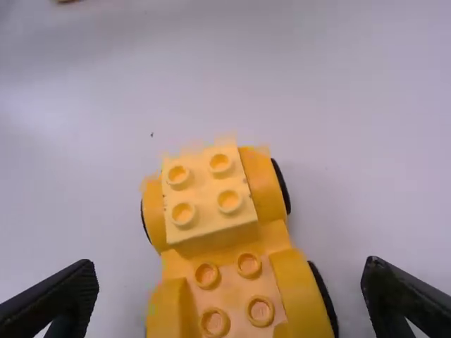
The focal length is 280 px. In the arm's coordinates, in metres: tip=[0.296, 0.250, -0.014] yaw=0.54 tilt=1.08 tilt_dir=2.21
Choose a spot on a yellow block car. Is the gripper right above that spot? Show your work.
Yellow block car: at (212, 228)
Spot straight below the gripper: (229, 274)
Offset right in the picture ~ -0.003 m
Offset up in the picture ~ 0.011 m
Picture right, in the arm's axes = (cos(yaw), sin(yaw)) = (cos(0.54), sin(0.54)) = (0.858, 0.514)
Picture up, in the arm's axes = (-sin(yaw), cos(yaw)) = (-0.514, 0.858)
Move = offset right * picture right + offset up * picture up = -0.003 * (0.858, 0.514) + 0.011 * (-0.514, 0.858) = (-0.008, 0.008) m
Target = tip + move = (0.296, 0.250) + (-0.008, 0.008) = (0.288, 0.258) m
Distance to move = sqrt((-0.008)**2 + 0.008**2) = 0.011 m
Lined up (within 0.02 m)? 0.011 < 0.02, so yes
